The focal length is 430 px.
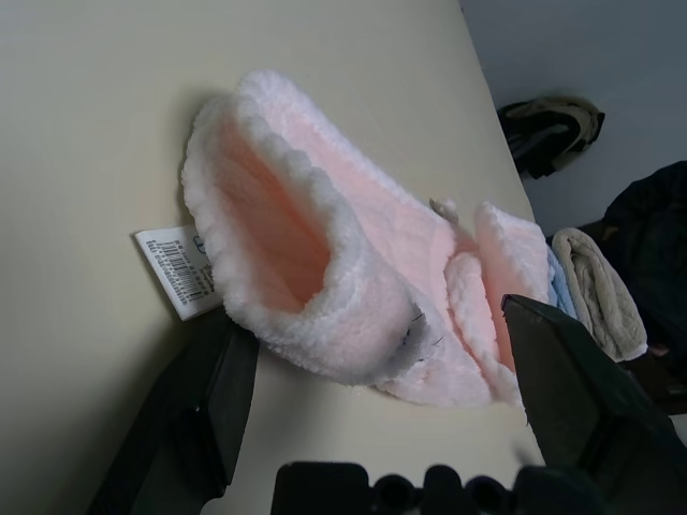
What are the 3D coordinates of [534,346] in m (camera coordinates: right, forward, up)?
(0.046, 0.103, -0.021)

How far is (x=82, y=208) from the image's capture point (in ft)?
0.315

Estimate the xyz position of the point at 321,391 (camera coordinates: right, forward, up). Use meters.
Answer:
(-0.008, 0.144, -0.045)

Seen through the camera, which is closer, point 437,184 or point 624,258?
point 437,184

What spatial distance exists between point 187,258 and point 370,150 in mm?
160

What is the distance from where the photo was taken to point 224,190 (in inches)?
4.50

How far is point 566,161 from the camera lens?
6.145ft

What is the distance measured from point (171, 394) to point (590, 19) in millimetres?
2186

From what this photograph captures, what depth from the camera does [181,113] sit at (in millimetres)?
129

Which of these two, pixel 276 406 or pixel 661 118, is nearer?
pixel 276 406

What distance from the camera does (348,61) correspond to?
26.8 cm

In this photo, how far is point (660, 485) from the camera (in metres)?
0.065

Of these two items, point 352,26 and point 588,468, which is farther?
point 352,26

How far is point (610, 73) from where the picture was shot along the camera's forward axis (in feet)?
5.824

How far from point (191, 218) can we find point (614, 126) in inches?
84.78

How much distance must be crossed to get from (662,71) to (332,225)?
2190mm

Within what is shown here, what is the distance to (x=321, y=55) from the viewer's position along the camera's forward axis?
0.769 feet

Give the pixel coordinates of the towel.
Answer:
[323, 290]
